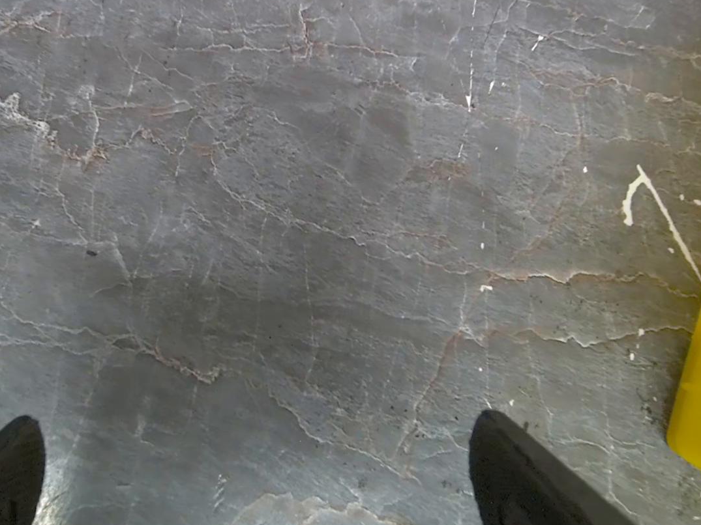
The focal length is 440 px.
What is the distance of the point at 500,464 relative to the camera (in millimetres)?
97

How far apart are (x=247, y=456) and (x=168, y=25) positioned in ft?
0.483

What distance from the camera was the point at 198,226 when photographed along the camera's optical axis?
14.6 cm

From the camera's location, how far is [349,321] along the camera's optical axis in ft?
0.527

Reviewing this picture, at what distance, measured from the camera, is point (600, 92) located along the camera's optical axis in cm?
20.5

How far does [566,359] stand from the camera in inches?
7.28

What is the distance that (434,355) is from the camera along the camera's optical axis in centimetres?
16.9

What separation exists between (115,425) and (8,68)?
0.400 feet

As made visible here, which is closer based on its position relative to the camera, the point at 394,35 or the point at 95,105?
the point at 95,105

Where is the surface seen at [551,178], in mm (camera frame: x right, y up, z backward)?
(77, 33, -193)

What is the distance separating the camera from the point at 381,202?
0.169 meters

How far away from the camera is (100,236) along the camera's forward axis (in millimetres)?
135

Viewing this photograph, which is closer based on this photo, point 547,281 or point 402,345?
point 402,345

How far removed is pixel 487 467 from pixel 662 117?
181mm

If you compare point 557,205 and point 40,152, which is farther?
point 557,205

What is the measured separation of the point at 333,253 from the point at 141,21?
0.110 meters

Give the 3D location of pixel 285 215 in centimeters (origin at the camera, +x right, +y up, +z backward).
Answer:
(-2.4, 1.6, -15.7)

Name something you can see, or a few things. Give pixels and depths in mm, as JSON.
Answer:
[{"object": "bare floor", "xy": [108, 130], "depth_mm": 139}]
